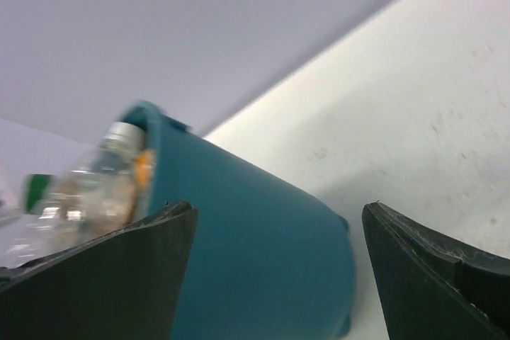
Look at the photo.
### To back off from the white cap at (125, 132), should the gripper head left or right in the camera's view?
Right

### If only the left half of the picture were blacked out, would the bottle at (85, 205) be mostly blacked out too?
Yes

